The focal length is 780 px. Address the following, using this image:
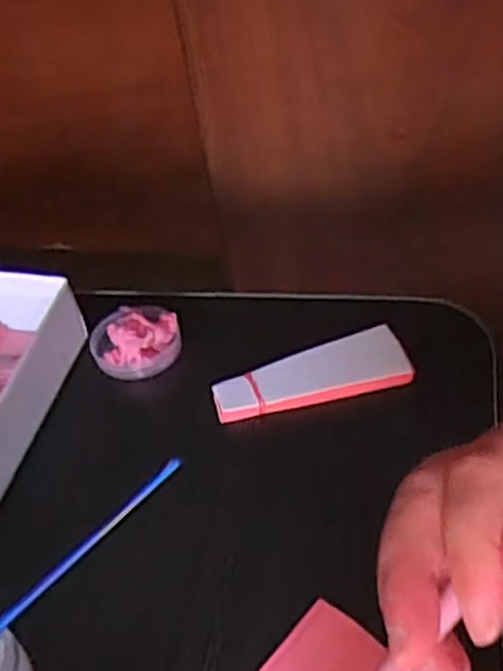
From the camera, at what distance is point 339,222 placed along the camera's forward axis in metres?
0.78

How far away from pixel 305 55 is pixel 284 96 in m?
0.05

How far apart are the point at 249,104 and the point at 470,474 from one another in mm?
566

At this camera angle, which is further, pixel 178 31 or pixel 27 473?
pixel 178 31

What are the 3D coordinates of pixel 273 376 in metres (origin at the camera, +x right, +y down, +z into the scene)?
(0.013, 0.025, 0.441)

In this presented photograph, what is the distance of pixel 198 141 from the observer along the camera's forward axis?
0.77 meters

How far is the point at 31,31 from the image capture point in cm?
78.5

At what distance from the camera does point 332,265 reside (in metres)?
0.81

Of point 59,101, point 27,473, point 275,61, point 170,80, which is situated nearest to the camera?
point 27,473

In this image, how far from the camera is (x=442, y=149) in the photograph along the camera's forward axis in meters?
0.71

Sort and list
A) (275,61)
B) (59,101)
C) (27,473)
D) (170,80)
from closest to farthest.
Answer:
(27,473)
(275,61)
(170,80)
(59,101)

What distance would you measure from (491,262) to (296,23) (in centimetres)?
30.1

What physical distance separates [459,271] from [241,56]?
0.29 m

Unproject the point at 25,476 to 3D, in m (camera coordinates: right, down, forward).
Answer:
(-0.122, 0.079, 0.428)

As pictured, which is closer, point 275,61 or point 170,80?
point 275,61

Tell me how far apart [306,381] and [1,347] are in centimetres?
19.5

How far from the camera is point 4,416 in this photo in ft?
1.37

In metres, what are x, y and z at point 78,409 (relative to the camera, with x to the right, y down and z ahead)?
(-0.098, 0.045, 0.456)

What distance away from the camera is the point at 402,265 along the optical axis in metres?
0.80

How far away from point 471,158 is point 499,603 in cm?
58.2

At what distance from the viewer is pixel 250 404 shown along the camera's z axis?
0.43 meters

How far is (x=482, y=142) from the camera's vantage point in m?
0.70

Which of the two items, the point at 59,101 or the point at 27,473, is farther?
the point at 59,101
